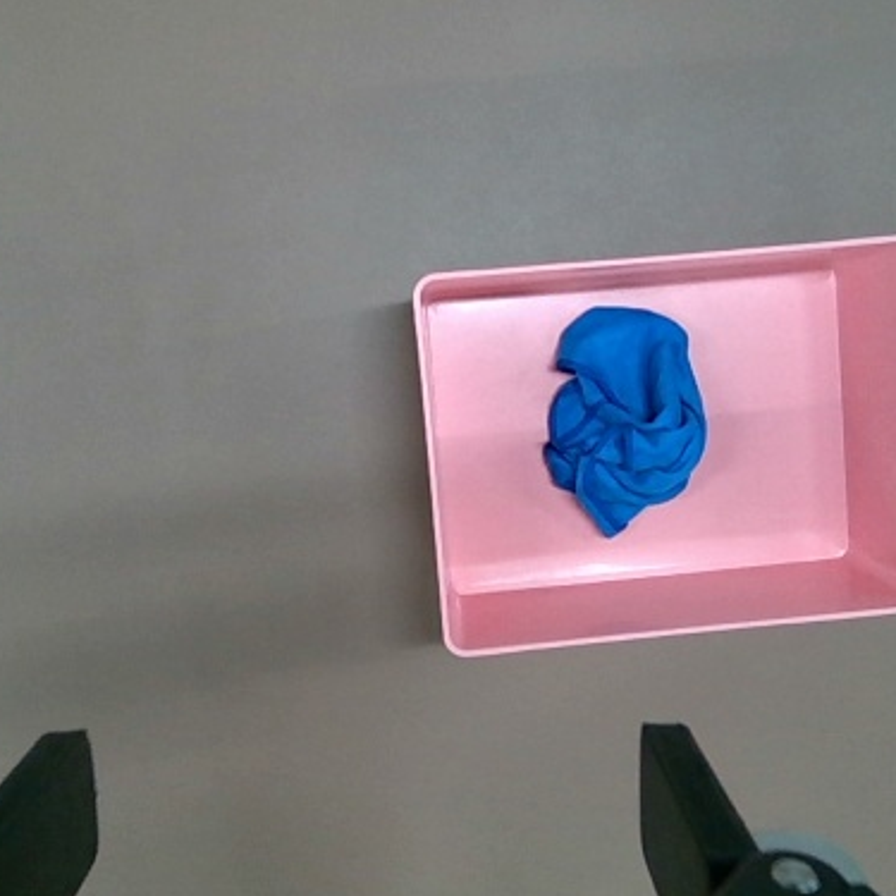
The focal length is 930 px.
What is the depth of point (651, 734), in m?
0.143
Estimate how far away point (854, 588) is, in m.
0.630
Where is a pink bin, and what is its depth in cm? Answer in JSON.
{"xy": [801, 522], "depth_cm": 67.9}
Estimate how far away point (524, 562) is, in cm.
67.7
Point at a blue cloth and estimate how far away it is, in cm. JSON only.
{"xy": [627, 416], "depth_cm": 63.2}
